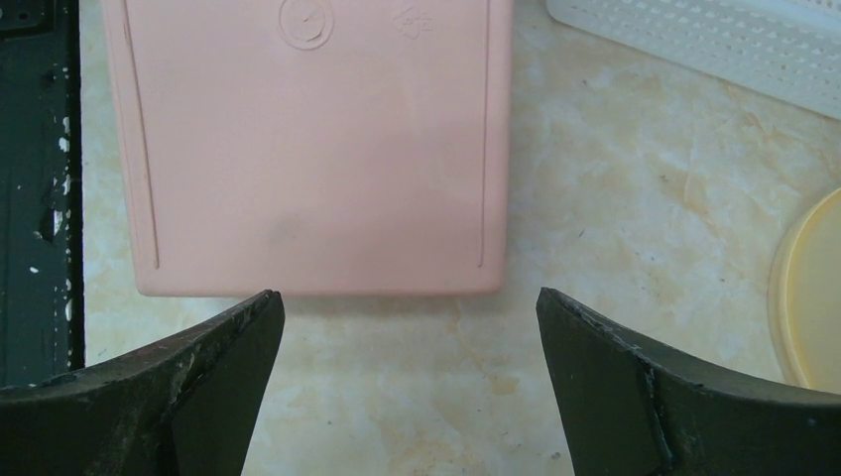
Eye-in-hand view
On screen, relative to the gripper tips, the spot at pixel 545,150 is higher.
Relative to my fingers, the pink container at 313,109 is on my left.
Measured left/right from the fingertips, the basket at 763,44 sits 23.2 cm to the right.
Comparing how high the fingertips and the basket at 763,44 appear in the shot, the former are lower.
